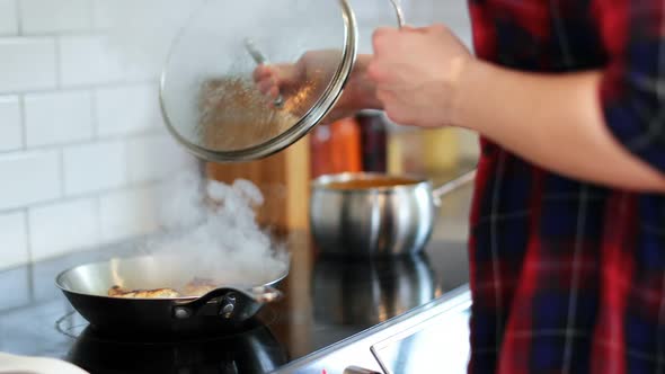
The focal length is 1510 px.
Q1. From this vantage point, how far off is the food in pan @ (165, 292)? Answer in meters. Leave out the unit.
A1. 1.85

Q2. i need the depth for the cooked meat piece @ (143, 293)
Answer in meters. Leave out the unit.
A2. 1.83

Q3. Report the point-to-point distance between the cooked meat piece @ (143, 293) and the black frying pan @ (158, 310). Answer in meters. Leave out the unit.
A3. 0.08

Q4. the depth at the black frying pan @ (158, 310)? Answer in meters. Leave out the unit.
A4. 1.76

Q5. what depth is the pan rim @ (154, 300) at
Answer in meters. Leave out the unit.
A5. 1.75

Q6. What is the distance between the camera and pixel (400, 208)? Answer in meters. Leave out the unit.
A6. 2.31

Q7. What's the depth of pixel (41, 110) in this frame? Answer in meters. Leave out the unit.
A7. 2.23

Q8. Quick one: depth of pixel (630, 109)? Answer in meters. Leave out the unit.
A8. 1.37

